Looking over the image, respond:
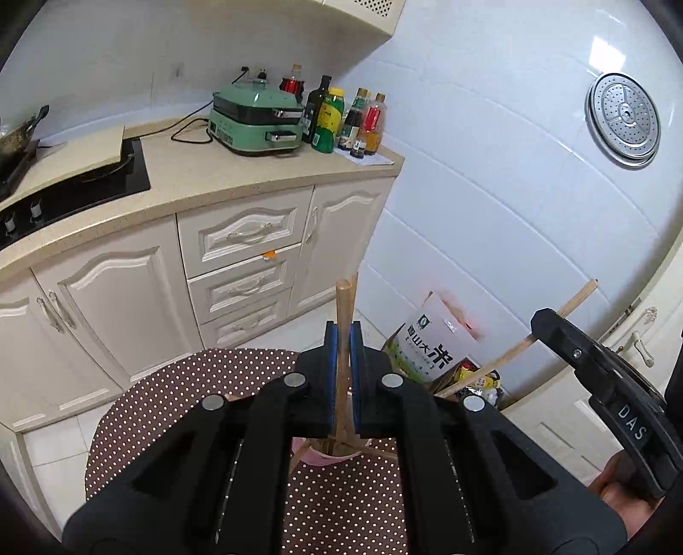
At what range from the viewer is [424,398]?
0.222 ft

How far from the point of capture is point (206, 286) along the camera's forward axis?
27.26 inches

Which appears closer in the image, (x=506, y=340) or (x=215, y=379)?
(x=215, y=379)

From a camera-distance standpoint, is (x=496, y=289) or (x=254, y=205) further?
(x=496, y=289)

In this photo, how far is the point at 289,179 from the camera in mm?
651

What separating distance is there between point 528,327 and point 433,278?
439mm

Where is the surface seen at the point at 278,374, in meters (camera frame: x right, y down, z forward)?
(-0.095, 0.164, 0.357)

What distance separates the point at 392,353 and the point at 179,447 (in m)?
1.096

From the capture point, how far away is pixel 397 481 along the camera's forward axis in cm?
26.8

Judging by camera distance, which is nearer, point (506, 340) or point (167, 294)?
point (167, 294)

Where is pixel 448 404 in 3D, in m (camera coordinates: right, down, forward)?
(0.033, 0.044, 0.069)

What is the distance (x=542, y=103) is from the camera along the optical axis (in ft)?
1.694

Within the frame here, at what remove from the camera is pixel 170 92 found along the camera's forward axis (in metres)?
0.653

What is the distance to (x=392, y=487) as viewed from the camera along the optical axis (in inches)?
10.20

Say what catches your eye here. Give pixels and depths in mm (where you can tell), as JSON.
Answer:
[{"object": "green cooker", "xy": [255, 120], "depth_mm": 612}, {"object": "stove", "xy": [86, 179]}, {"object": "pink cup", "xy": [331, 459], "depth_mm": 211}, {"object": "kitchen counter", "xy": [255, 170], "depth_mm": 631}, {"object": "upright wooden chopstick", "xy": [344, 304]}, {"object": "rice bag", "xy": [431, 346], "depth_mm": 902}]

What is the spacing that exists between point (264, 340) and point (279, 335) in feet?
0.247

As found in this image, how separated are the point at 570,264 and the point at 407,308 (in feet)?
2.393

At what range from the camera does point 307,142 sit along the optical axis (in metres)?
0.887
